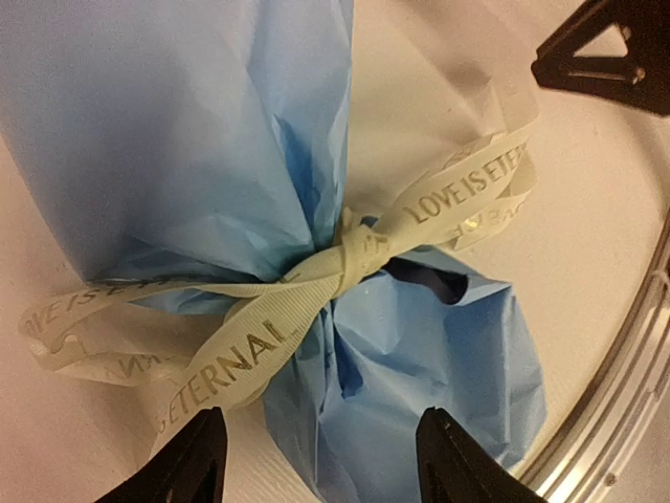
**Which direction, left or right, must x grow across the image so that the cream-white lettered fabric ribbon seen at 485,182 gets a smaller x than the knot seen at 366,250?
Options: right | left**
left

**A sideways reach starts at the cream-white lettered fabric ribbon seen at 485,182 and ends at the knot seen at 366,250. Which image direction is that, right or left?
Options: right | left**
left

